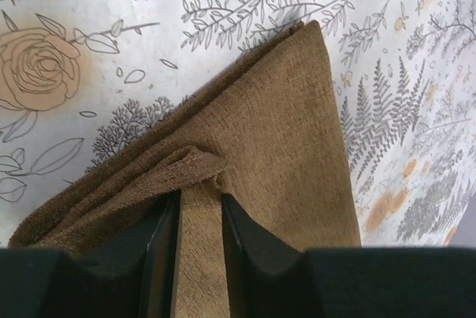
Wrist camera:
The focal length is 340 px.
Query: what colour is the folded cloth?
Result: brown
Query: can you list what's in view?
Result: there's a folded cloth, a surface with a leaf and flower pattern, and two dark gripper fingers.
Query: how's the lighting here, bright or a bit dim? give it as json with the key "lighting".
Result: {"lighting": "a bit dim"}
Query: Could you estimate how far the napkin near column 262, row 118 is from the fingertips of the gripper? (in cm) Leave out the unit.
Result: 4.8
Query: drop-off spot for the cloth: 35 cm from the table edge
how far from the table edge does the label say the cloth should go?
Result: the label says it should go 35 cm from the table edge.
